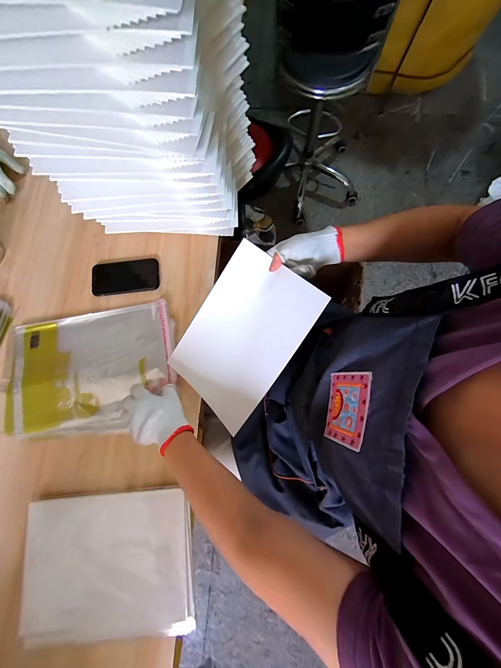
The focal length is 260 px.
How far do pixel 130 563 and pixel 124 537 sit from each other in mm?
43

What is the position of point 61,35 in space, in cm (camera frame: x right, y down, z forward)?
(-18.1, -28.6, 25.1)

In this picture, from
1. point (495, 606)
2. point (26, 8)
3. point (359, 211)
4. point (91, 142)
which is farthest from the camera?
point (359, 211)

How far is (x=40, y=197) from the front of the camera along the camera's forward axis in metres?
0.63

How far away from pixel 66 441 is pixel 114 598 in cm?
29.0

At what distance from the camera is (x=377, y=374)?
0.27 m

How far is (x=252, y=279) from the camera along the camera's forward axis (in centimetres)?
49.0

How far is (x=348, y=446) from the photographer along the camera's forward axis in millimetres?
271

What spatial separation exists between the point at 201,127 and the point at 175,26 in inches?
3.97

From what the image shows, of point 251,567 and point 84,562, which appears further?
point 84,562

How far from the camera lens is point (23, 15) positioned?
23.8 cm

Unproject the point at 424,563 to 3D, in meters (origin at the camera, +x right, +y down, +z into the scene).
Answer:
(0.112, 0.148, 0.168)

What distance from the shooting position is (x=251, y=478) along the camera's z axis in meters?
0.52

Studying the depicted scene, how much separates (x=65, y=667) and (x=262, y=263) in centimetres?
85.5

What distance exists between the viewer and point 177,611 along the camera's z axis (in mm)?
449

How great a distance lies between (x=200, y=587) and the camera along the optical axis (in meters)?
1.14

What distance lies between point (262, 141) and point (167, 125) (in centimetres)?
78.2

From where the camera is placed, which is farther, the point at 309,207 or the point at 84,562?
the point at 309,207

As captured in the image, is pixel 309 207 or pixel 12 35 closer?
pixel 12 35

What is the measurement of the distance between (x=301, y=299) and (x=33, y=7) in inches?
17.57

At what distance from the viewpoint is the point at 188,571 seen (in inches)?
18.36

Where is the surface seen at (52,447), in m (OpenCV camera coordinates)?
(-0.398, 0.228, 0.526)

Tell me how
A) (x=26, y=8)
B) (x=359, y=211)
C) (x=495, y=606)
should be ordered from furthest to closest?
(x=359, y=211) → (x=26, y=8) → (x=495, y=606)
